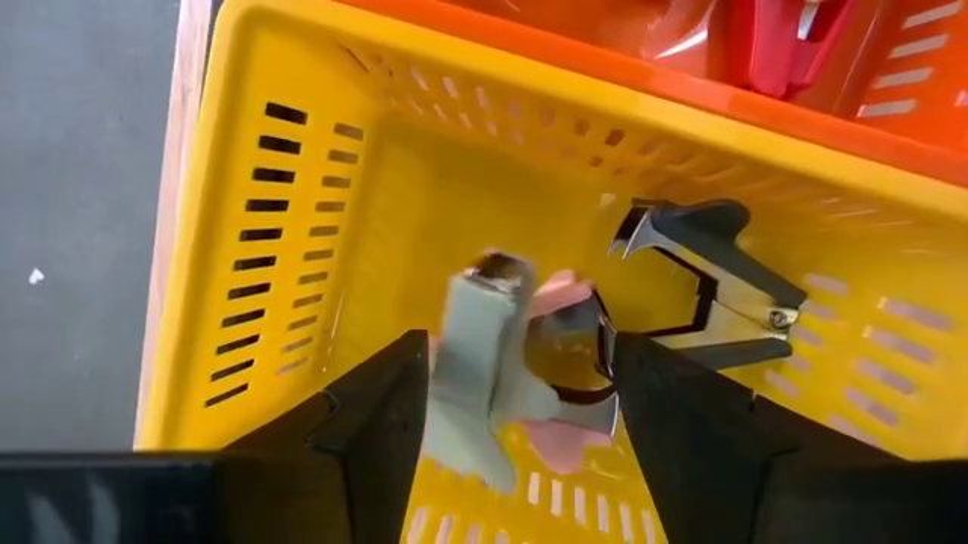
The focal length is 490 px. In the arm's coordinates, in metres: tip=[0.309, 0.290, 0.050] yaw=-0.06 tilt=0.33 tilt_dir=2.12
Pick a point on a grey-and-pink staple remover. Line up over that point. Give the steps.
Grey-and-pink staple remover: at (507, 370)
Spot straight below the gripper: (539, 347)
Offset right in the picture ≈ -0.007 m
Offset up in the picture ≈ -0.004 m
Picture right, in the arm's axes = (cos(yaw), sin(yaw)) = (cos(-0.06), sin(-0.06)) = (0.998, -0.060)
Picture up, in the arm's axes = (-sin(yaw), cos(yaw)) = (0.060, 0.998)
Move = offset right * picture right + offset up * picture up = -0.007 * (0.998, -0.060) + (-0.004) * (0.060, 0.998) = (-0.007, -0.004) m
New position = tip + move = (0.309, 0.290) + (-0.007, -0.004) = (0.302, 0.286) m
Distance to move = sqrt((-0.007)^2 + (-0.004)^2) = 0.008 m
Lined up already (within 0.02 m)? 0.008 < 0.02, so yes
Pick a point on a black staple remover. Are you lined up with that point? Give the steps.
Black staple remover: at (711, 280)
Spot straight below the gripper: (539, 347)
Offset right in the picture ≈ 0.043 m
Offset up in the picture ≈ 0.017 m
Picture right, in the arm's axes = (cos(yaw), sin(yaw)) = (cos(-0.06), sin(-0.06)) = (0.998, -0.060)
Picture up, in the arm's axes = (-sin(yaw), cos(yaw)) = (0.060, 0.998)
Move = offset right * picture right + offset up * picture up = 0.043 * (0.998, -0.060) + 0.017 * (0.060, 0.998) = (0.044, 0.014) m
New position = tip + move = (0.309, 0.290) + (0.044, 0.014) = (0.353, 0.304) m
Distance to move = sqrt(0.044^2 + 0.014^2) = 0.046 m
Lined up (within 0.02 m)? 0.046 >= 0.02, so no
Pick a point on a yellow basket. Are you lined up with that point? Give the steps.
Yellow basket: at (303, 227)
Spot straight below the gripper: (539, 347)
Offset right in the picture ≈ -0.056 m
Offset up in the picture ≈ 0.030 m
Picture right, in the arm's axes = (cos(yaw), sin(yaw)) = (cos(-0.06), sin(-0.06)) = (0.998, -0.060)
Picture up, in the arm's axes = (-sin(yaw), cos(yaw)) = (0.060, 0.998)
Move = offset right * picture right + offset up * picture up = -0.056 * (0.998, -0.060) + 0.030 * (0.060, 0.998) = (-0.054, 0.033) m
New position = tip + move = (0.309, 0.290) + (-0.054, 0.033) = (0.255, 0.323) m
Distance to move = sqrt((-0.054)^2 + 0.033^2) = 0.063 m
Lined up (within 0.02 m)? 0.063 >= 0.02, so no
